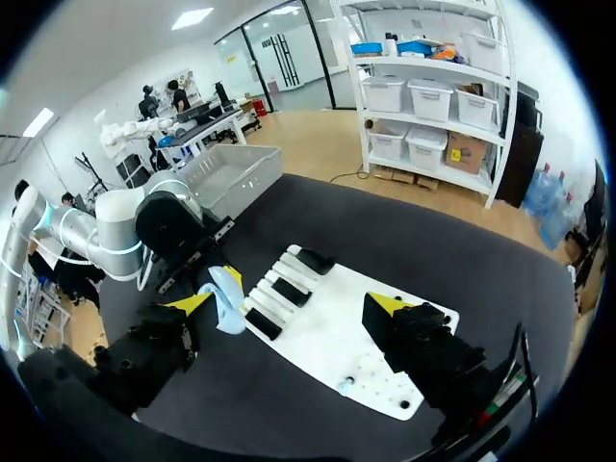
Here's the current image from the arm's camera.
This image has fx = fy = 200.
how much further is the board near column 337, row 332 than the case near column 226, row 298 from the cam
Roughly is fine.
8 cm
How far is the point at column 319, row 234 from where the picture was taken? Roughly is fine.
36 cm
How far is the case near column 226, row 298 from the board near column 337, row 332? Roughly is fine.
16 cm
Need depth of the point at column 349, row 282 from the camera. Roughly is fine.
28 cm
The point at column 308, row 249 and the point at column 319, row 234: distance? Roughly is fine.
7 cm
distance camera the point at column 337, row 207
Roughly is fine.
40 cm
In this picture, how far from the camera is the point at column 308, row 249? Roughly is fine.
30 cm
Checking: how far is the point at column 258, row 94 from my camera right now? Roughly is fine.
384 cm
